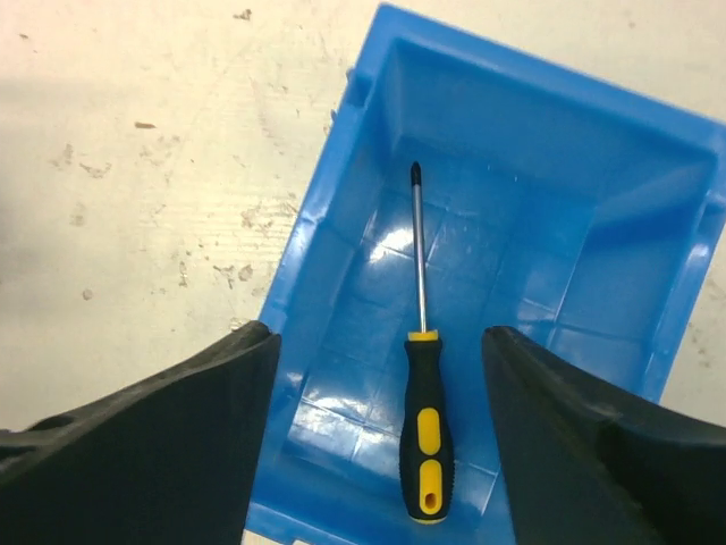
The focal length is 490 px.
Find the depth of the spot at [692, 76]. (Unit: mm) 283 mm
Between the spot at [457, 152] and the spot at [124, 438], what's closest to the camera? The spot at [124, 438]
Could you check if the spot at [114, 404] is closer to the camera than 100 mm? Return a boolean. True
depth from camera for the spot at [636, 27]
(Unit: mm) 287 mm
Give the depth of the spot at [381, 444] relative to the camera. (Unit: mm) 291 mm
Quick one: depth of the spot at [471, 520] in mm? 285 mm
